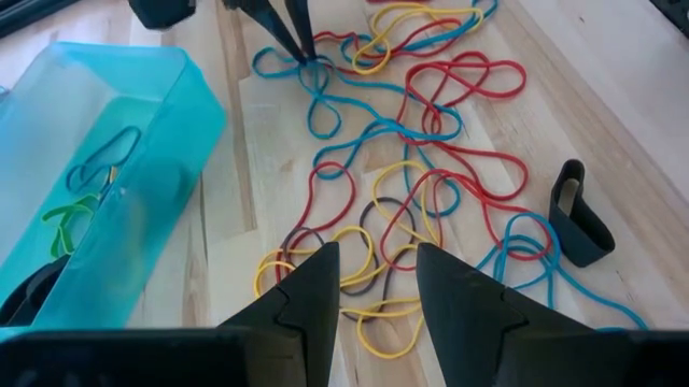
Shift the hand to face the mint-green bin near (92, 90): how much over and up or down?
left 0.278 metres, up 0.037 metres
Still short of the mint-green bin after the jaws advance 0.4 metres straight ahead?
nope
